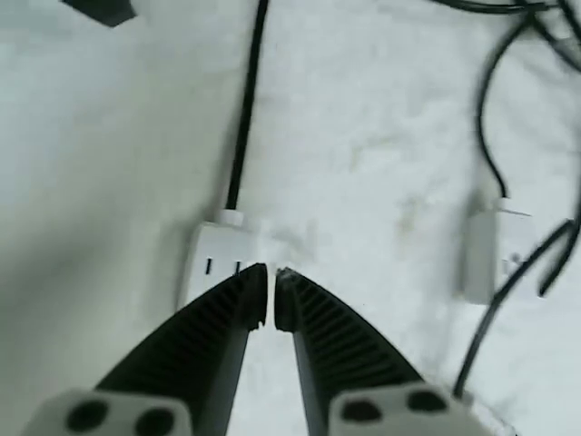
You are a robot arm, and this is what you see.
> How far away from the viewer does the point at <192, 151> sit? Tell me briefly.
The z-distance from the camera to the point at <192, 151> is 18.9cm.
> How far off is the point at <336, 276> from whoever took this picture? Tell me briefly.
In camera coordinates, the point at <336, 276> has a depth of 19.9cm.
> I'd like to know the distance between the point at <192, 151> and the point at <277, 104>. Tell me briefly.
Straight-line distance, the point at <192, 151> to the point at <277, 104>: 4.8cm.
> Need depth of the point at <258, 24> from the camera. Tell me briefly.
The z-distance from the camera to the point at <258, 24> is 20.4cm.
> the depth at the point at <398, 79>? Tell me briefly.
Looking through the camera, the point at <398, 79> is about 22.0cm away.
> How far is the point at <277, 104> from me, looking through this camera? Tell me briefly.
The point at <277, 104> lies at roughly 20.1cm from the camera.
